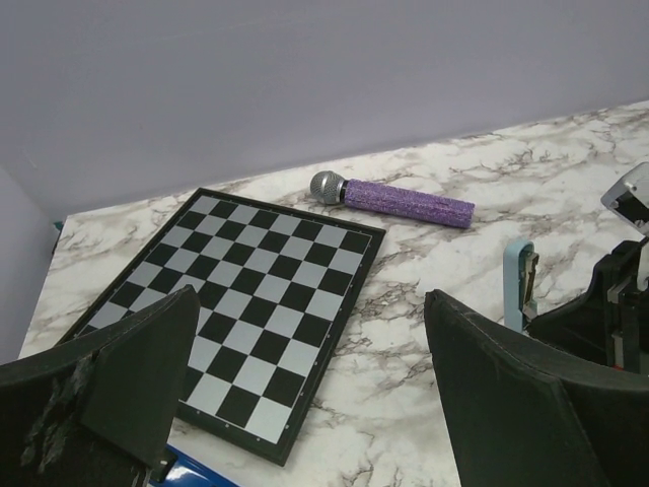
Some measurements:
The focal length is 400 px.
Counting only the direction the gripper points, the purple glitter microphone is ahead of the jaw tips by 351 millimeters.
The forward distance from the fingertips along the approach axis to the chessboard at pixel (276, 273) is 224 millimeters.
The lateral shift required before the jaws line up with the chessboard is 59 millimeters left.
